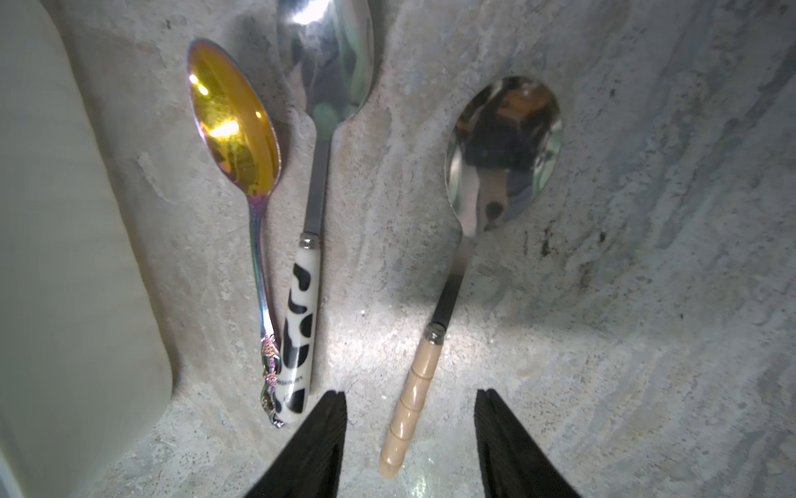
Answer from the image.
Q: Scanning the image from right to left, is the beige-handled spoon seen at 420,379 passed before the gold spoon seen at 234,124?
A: yes
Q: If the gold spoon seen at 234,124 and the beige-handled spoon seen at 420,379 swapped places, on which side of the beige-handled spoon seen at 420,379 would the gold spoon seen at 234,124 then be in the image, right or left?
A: right
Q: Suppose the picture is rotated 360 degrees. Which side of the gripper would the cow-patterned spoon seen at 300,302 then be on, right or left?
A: left
